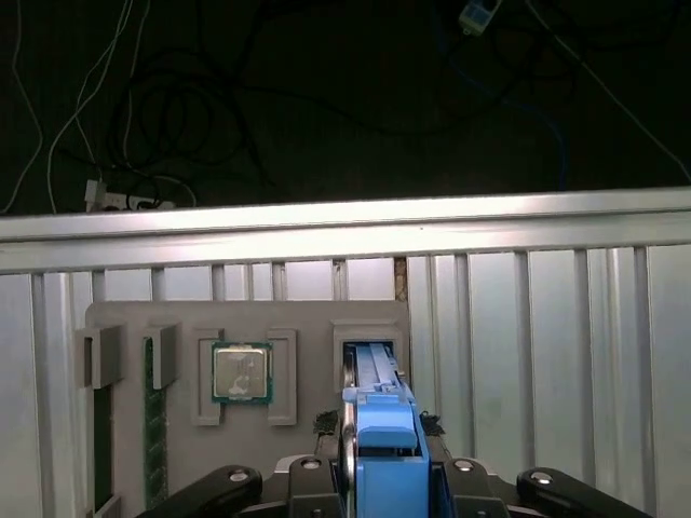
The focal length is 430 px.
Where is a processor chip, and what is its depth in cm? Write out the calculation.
Location: (241, 371)
Edge pixels: (241, 343), (241, 401)
Span in pixels = 401 - 343 = 58 px
True span ≈ 3.5 cm
Depth = focal length · true span / span in pixels = 430 · 3.5 / 58 = 25.9 cm
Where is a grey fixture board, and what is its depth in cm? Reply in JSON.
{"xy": [209, 436], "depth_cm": 26.8}
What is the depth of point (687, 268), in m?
0.279
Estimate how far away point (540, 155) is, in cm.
108.7
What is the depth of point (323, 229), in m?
0.277
